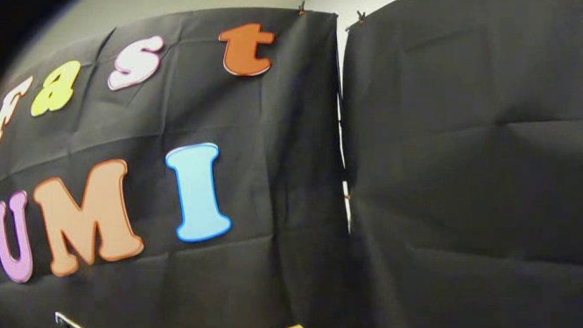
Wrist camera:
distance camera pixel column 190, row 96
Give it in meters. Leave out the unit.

0.846

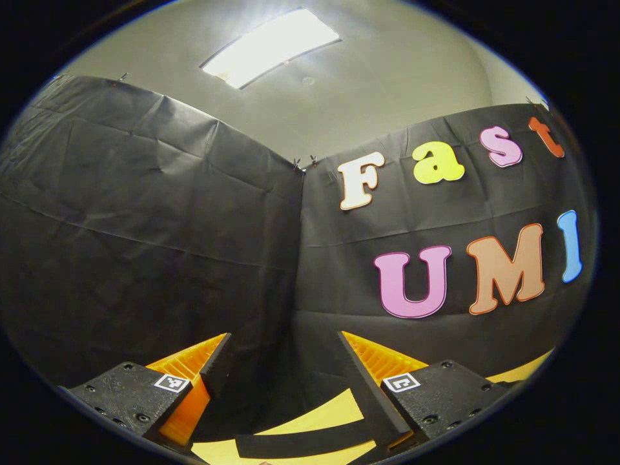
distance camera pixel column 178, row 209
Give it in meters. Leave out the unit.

0.584

